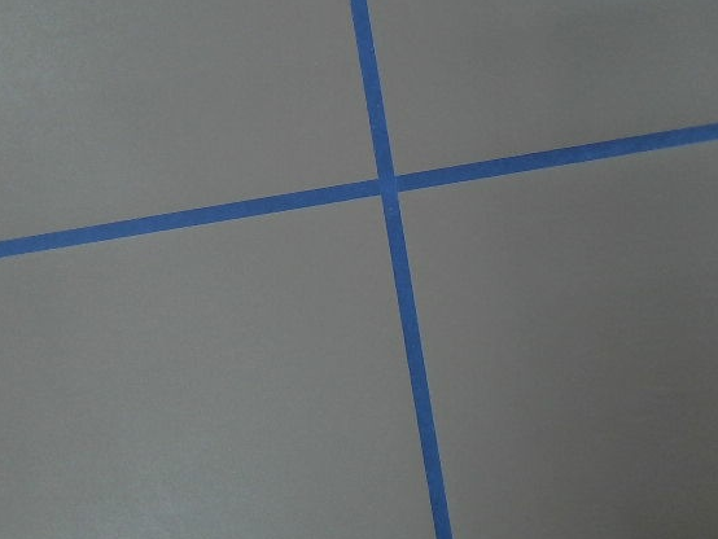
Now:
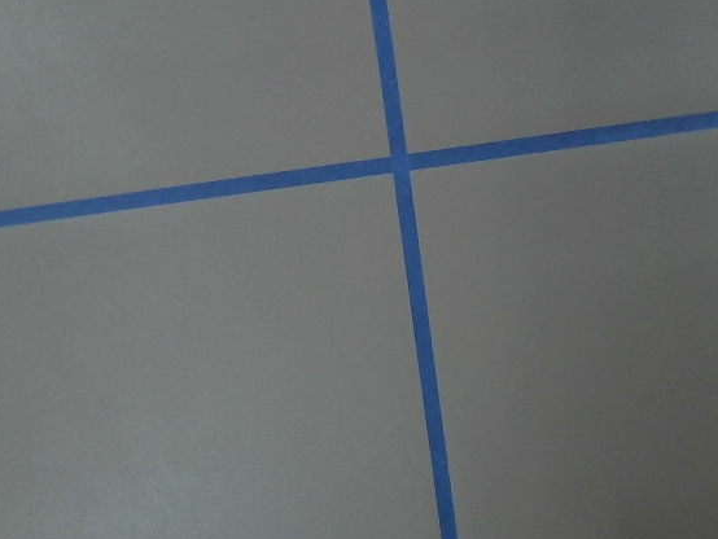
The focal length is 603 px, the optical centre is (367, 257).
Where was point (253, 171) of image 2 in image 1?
[244, 197]
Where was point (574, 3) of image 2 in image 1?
[554, 25]
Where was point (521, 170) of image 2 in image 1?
[507, 189]
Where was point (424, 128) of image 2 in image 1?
[410, 150]
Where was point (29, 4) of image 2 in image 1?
[20, 39]
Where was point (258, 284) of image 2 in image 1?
[251, 308]
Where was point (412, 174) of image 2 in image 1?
[400, 195]
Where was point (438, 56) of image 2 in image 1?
[423, 80]
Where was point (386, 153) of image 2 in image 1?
[374, 175]
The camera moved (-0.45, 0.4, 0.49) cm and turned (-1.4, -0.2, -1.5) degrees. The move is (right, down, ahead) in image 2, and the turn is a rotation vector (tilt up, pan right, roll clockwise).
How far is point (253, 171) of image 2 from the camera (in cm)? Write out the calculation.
Match in image 1: (244, 197)
Lens distortion: small
Without the rotation = (244, 197) rotated by (1.4, 0.2, 1.5) degrees = (248, 179)
Shift in y = 179 − 171 = 8 px, too small to triangulate
Estimated depth ≈ 36.3 cm
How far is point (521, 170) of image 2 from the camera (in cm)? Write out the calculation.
Match in image 1: (507, 189)
Lens distortion: small
Without the rotation = (507, 189) rotated by (1.4, 0.2, 1.5) degrees = (512, 178)
Shift in x = 512 − 521 = -9 px, too small to triangulate
Estimated depth ≈ 35.6 cm
